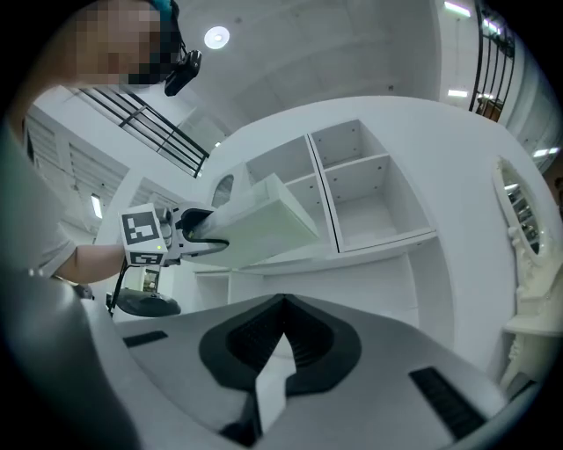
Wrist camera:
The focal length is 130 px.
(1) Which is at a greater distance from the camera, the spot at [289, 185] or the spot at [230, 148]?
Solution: The spot at [230, 148]
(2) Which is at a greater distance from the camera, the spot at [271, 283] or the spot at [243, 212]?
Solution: The spot at [271, 283]
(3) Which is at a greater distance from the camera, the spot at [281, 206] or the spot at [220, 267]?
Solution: The spot at [220, 267]
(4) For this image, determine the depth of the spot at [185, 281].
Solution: Roughly 109.8 centimeters
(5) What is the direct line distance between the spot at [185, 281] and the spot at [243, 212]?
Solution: Roughly 140.9 centimeters
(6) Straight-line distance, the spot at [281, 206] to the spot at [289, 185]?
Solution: Roughly 36.6 centimeters
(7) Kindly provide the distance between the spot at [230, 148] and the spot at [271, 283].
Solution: Roughly 198.3 centimeters
